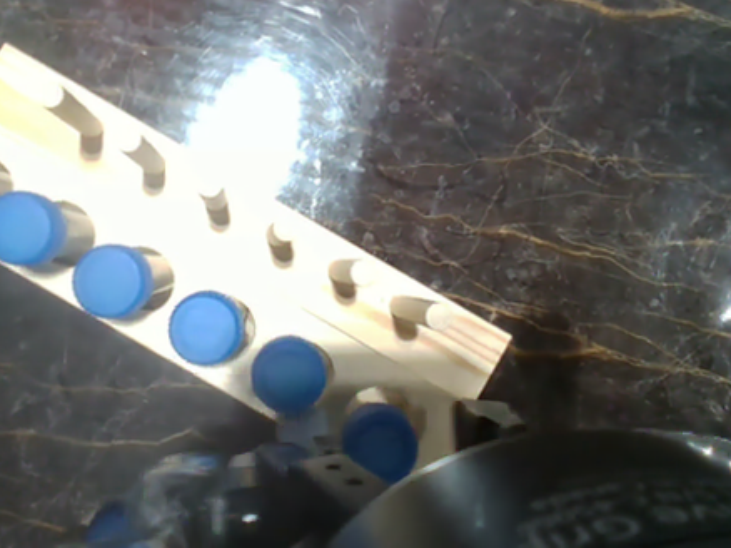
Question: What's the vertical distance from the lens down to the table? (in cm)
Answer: 31.7 centimetres

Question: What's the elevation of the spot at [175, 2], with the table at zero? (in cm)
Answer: 0.0 centimetres

